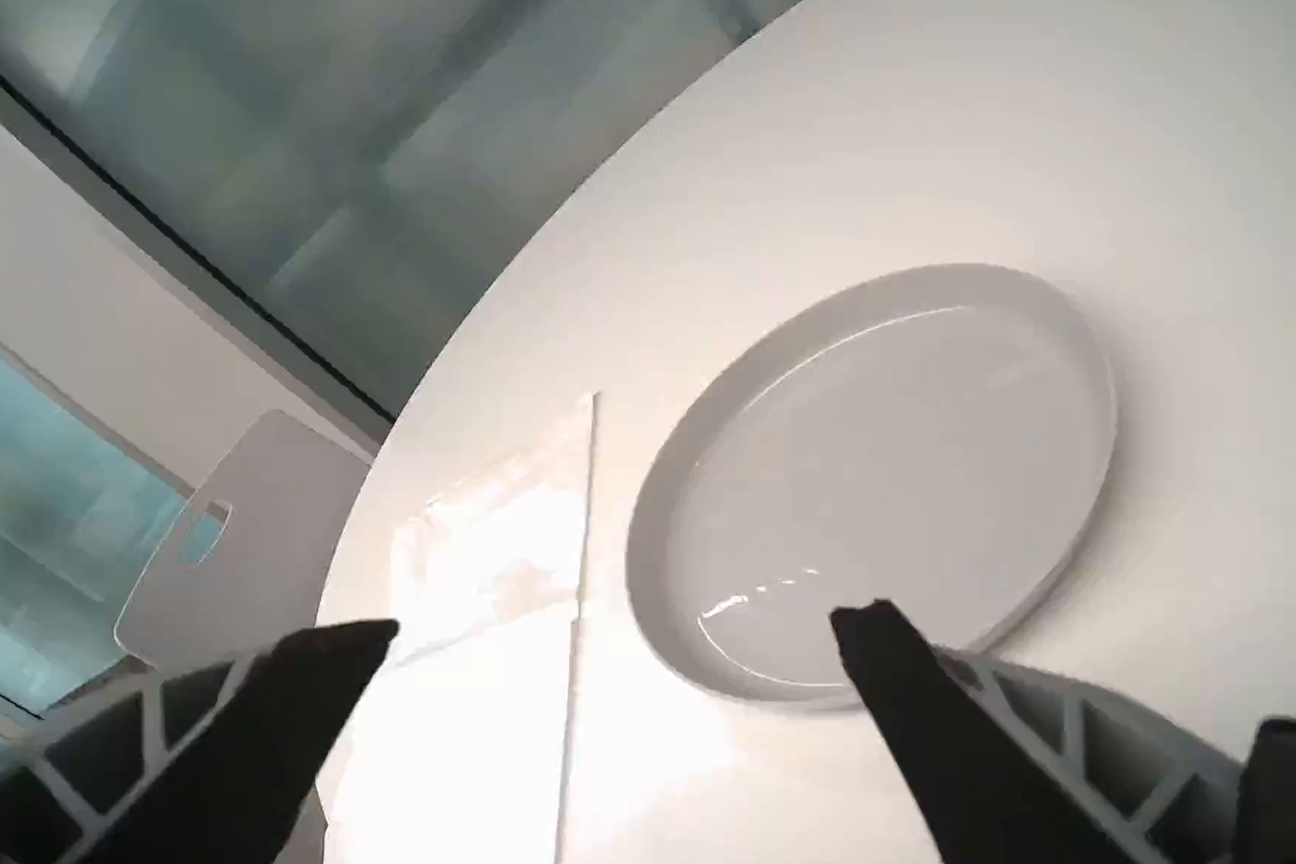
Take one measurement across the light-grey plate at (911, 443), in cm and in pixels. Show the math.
Actual size ≈ 18.0 cm
Opposite edges: (629, 588), (1113, 384)
Size in the image = √((1113 − 629)² + (588 − 384)²) = 525 px
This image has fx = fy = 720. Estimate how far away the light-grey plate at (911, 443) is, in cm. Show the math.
Depth = focal length × actual size ÷ size in the image = 720 × 18.0 ÷ 525 = 24.7 cm
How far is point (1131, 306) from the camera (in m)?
0.22
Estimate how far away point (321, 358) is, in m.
1.33
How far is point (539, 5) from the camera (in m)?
0.89
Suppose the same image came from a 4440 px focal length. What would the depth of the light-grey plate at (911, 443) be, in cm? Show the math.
Depth = focal length × actual size ÷ size in the image = 4440 × 18.0 ÷ 525 = 152.2 cm
